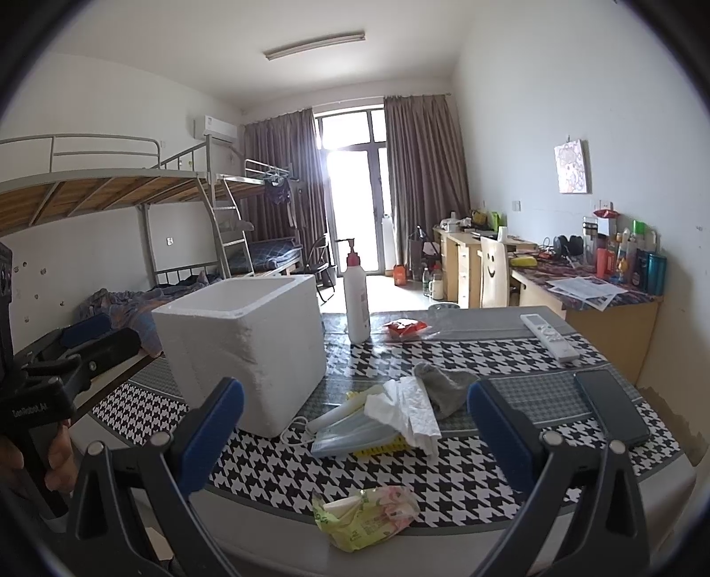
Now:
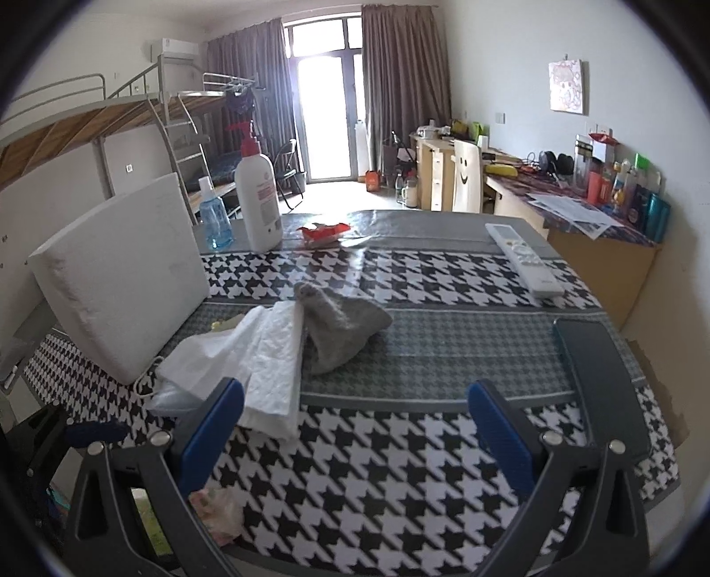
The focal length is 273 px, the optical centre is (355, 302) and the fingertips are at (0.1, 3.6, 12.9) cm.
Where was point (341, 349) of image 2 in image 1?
[455, 402]
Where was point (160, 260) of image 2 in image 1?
[304, 340]
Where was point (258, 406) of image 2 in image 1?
[423, 432]
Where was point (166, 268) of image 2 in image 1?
[307, 347]
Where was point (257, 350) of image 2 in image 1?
[406, 404]
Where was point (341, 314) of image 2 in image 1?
[451, 381]
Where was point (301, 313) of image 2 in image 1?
[422, 383]
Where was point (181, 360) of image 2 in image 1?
[373, 407]
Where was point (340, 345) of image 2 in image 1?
[454, 400]
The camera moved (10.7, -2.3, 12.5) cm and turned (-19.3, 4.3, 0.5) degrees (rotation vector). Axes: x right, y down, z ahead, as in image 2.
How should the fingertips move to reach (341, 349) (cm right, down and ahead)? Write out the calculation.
Match in image 1: (455, 402)
Lens distortion: too large to triangulate
Depth ≈ 20.5 cm
Right of the camera = (x − centre x) × depth / focal length = (341 − 355) × 20.5 / 273 = -1.1 cm
Down from the camera = (y − centre y) × depth / focal length = (349 − 302) × 20.5 / 273 = 3.5 cm
Offset = (right, down, depth) − fingertips = (-1.1, 3.5, 20.5) − (0.1, 3.6, 12.9) = (-1.2, -0.1, 7.6) cm
Between the fingers? no
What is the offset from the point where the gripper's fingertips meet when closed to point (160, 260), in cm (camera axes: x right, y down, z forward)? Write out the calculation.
Match in image 1: (304, 340)
Lens distortion: too large to triangulate
Depth ≈ 22.6 cm
Right of the camera ≈ -20.1 cm
Down from the camera ≈ -4.4 cm
Offset = (right, down, depth) − fingertips = (-20.1, -4.4, 22.6) − (0.1, 3.6, 12.9) = (-20.2, -8.0, 9.7) cm
Between the fingers? no
